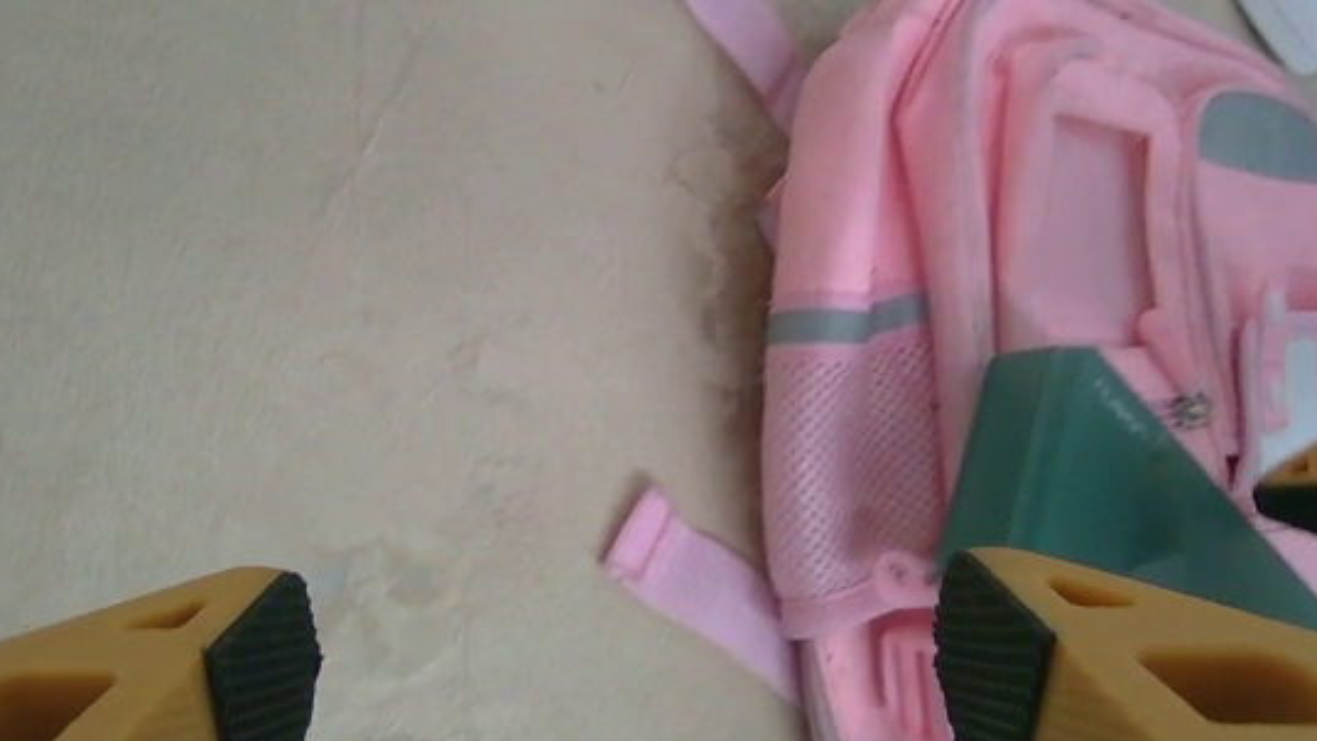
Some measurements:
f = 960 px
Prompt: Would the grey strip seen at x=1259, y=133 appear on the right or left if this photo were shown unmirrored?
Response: right

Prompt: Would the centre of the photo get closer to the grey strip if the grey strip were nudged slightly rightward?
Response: no

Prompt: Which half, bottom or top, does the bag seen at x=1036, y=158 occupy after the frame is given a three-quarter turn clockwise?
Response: top

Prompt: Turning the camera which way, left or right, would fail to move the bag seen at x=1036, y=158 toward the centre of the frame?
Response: left

